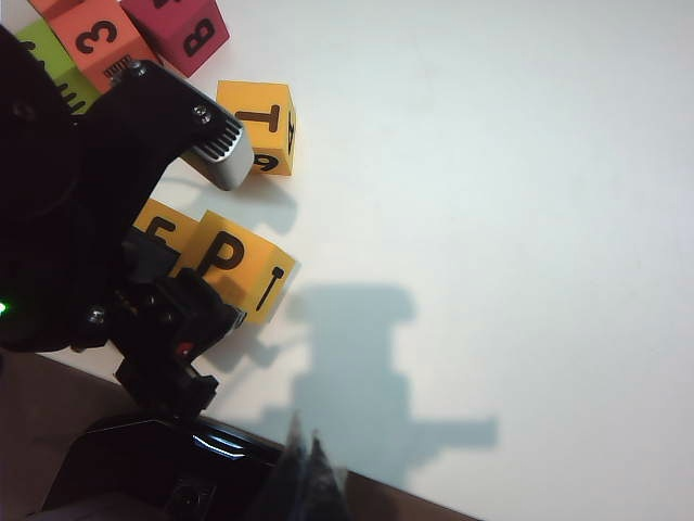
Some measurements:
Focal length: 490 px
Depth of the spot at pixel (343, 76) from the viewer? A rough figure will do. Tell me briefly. About 0.41 meters.
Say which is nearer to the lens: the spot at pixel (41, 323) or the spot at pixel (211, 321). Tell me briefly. It looks like the spot at pixel (41, 323) is nearer.
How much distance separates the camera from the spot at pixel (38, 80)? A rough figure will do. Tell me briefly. Close to 0.13 meters.
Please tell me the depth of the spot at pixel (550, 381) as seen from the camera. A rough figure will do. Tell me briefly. It's about 0.36 meters away.
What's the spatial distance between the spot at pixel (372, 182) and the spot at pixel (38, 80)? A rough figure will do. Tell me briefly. They're about 0.28 meters apart.
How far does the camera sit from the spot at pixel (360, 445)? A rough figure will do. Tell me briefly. Somewhere near 0.35 meters.
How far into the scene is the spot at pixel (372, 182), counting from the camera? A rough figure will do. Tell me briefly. The camera is 0.39 meters from the spot at pixel (372, 182).
